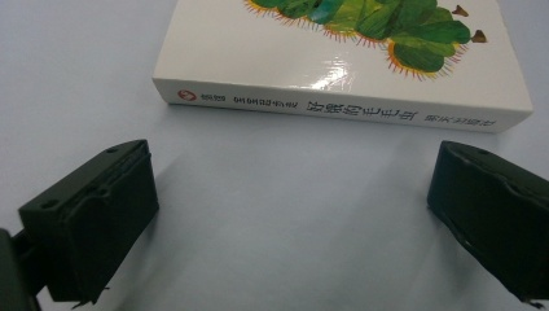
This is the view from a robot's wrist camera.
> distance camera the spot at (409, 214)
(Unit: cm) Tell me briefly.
About 9.8 cm.
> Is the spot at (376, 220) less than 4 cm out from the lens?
no
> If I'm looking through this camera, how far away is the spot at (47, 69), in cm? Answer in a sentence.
I'd estimate 11.9 cm.
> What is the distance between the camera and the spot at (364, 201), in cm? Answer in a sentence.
Its depth is about 10.0 cm.
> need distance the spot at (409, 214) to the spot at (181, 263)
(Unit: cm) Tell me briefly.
approx 7.9 cm
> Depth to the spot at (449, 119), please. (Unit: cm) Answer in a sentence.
That's 10.9 cm.
